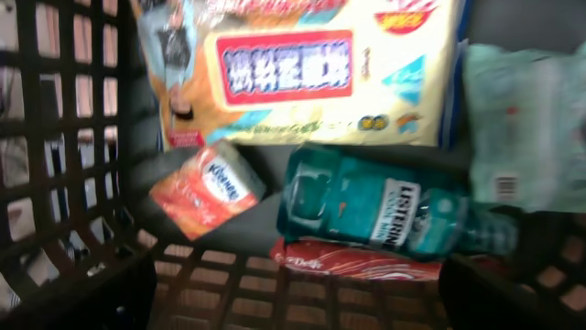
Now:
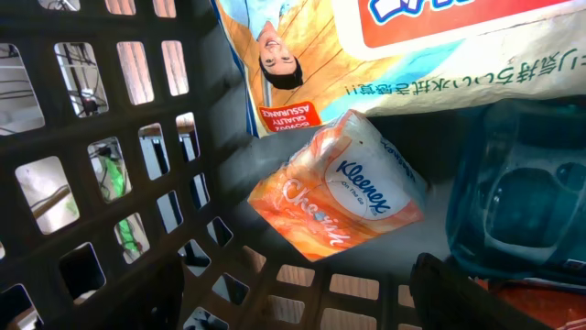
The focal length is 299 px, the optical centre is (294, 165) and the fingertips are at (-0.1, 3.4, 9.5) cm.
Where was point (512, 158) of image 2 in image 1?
[299, 169]
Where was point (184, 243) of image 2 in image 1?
[95, 218]
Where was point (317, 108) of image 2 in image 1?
[202, 135]
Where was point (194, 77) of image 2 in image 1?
[123, 104]
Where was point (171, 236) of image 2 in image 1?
[88, 210]
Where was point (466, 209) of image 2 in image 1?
[284, 200]
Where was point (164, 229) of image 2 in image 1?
[85, 203]
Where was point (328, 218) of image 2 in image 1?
[203, 204]
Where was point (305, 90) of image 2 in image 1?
[195, 123]
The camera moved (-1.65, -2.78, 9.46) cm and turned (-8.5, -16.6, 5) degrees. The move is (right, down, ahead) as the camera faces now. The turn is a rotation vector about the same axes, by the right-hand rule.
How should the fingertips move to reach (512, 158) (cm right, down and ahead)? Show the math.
In image 1: (299, 169)
Lens distortion: small
Without the rotation = (299, 169) rotated by (8.5, 16.6, -5) degrees = (387, 119)
Parallax in x = 387 − 512 = -125 px
Pixels from centre = 387 − 294 = 93 px
Depth = (focal length × move right − pixels from centre × move ahead) ÷ parallax = (299 × (-1.65) − 93 × 9.46) ÷ (-125) = (-493.35 − 879.78) ÷ (-125) = -1373.13 ÷ (-125) = 11.0 cm
Right of the camera = (x − centre x) × depth ÷ focal length = (512 − 294) × 11.0 ÷ 299 = 8.0 cm
Down from the camera = (y − centre y) × depth ÷ focal length = (158 − 165) × 11.0 ÷ 299 = -0.3 cm
Offset = (right, down, depth) − fingertips = (8.0, -0.3, 11.0) − (-0.1, 3.4, 9.5) = (8.1, -3.7, 1.5) cm
Would closing now pinch that exact spot? no
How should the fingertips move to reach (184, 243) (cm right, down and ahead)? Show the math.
In image 1: (95, 218)
Lens distortion: small
Without the rotation = (95, 218) rotated by (8.5, 16.6, -5) degrees = (207, 180)
Parallax in y = 180 − 243 = -63 px
Pixels from centre = 180 − 165 = 15 px
Depth = (focal length × move down − pixels from centre × move ahead) ÷ parallax = (299 × (-2.78) − 15 × 9.46) ÷ (-63) = (-831.22 − 141.9) ÷ (-63) = -973.12 ÷ (-63) = 15.4 cm
Right of the camera = (x − centre x) × depth ÷ focal length = (184 − 294) × 15.4 ÷ 299 = -5.7 cm
Down from the camera = (y − centre y) × depth ÷ focal length = (243 − 165) × 15.4 ÷ 299 = 4.0 cm
Offset = (right, down, depth) − fingertips = (-5.7, 4.0, 15.4) − (-0.1, 3.4, 9.5) = (-5.6, 0.6, 5.9) cm
Would closing now pinch that exact spot? no
